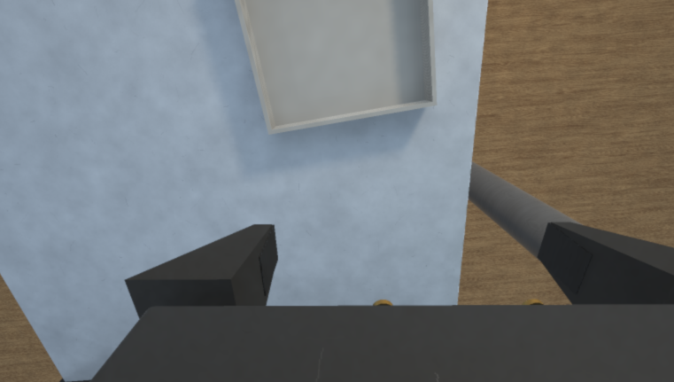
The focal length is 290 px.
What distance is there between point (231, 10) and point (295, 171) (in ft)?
0.664

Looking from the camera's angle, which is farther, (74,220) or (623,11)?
(623,11)

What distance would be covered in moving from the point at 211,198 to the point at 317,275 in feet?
0.657

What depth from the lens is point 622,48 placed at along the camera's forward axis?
1.134 m

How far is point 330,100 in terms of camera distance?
1.218ft

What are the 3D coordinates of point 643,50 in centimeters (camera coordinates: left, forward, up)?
(-119.3, 113.9, 54.3)

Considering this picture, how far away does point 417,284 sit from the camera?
481 millimetres

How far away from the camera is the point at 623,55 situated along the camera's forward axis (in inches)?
45.00

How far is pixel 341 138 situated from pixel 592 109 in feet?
4.473

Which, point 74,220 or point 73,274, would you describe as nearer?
point 74,220

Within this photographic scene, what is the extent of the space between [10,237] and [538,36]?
1.561 meters

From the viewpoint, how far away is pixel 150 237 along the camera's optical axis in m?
0.437

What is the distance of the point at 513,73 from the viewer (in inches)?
45.50

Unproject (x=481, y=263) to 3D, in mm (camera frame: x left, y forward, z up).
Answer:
(-731, 1474, -371)

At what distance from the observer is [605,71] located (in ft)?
3.813

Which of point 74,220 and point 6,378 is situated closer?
point 74,220

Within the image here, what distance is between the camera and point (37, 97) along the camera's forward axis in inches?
14.34
